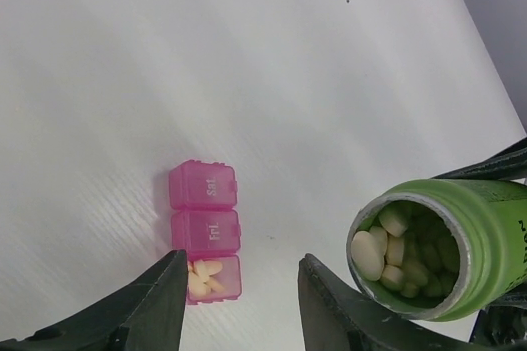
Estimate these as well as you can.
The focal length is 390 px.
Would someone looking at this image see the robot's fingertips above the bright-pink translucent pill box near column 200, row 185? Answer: No.
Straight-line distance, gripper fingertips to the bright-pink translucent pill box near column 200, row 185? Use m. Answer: 0.098 m.
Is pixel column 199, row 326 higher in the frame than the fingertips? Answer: No.
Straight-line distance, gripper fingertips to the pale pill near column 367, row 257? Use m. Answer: 0.046 m.
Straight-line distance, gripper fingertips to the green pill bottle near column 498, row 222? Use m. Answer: 0.086 m.
